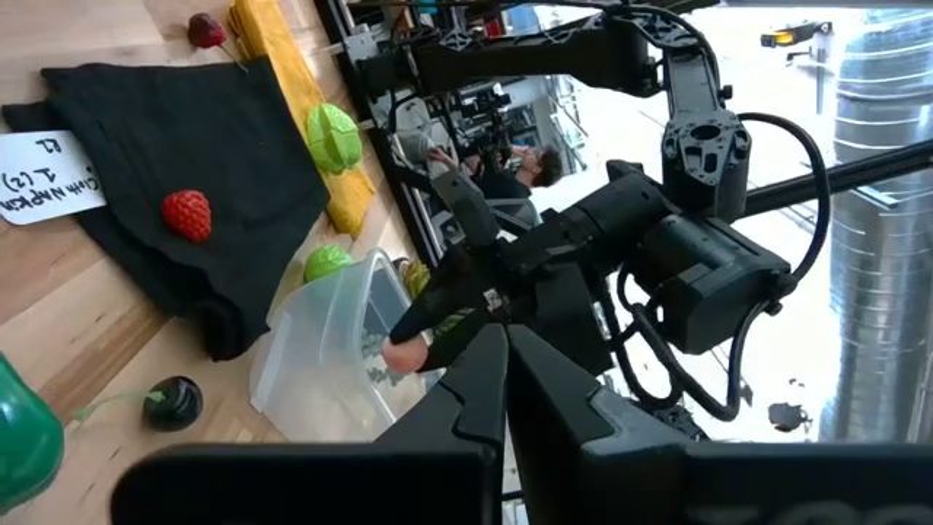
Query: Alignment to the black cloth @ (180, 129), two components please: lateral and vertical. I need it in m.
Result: left 0.188 m; up 0.037 m
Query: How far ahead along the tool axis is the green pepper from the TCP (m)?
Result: 0.016 m
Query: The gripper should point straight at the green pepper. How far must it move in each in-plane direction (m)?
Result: left 0.139 m; down 0.035 m
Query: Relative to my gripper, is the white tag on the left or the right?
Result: left
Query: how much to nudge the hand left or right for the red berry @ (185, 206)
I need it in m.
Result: left 0.166 m
